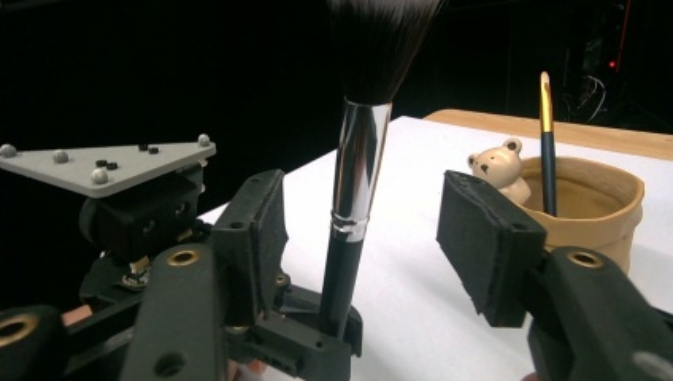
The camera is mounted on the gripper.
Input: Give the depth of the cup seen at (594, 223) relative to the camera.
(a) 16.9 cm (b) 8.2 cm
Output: (a)
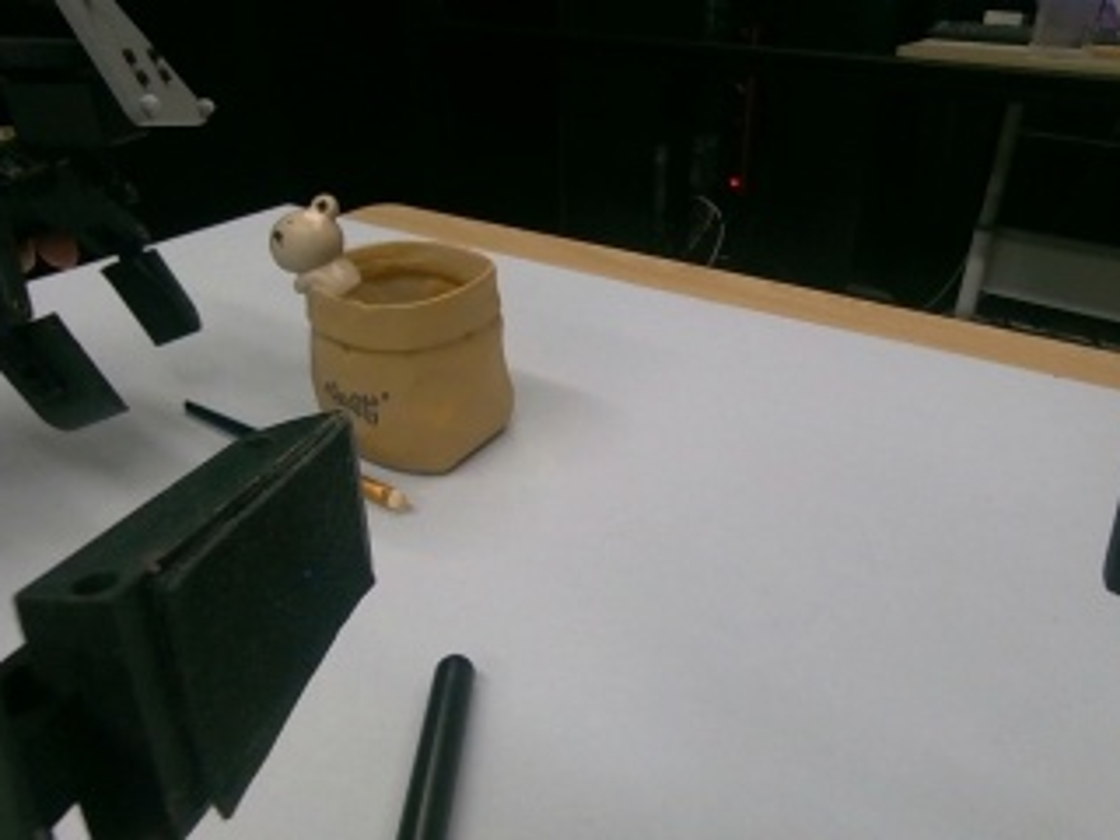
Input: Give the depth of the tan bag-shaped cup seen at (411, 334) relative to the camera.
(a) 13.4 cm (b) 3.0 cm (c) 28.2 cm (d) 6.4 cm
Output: (c)
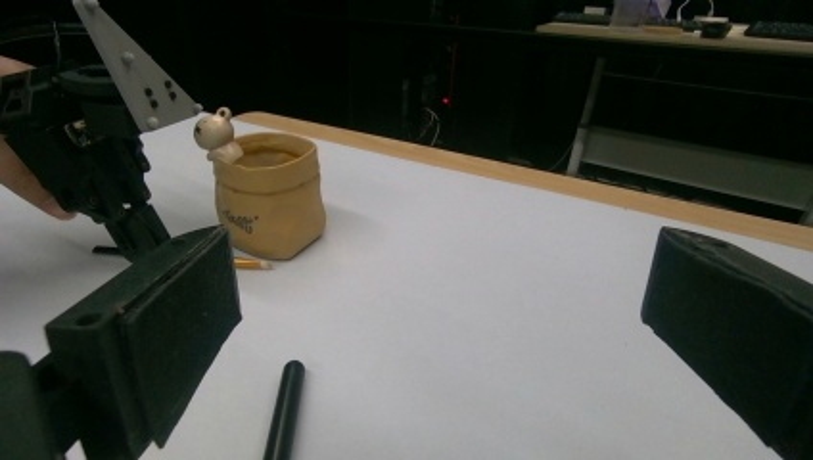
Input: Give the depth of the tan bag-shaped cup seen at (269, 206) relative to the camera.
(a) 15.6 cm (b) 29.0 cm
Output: (b)
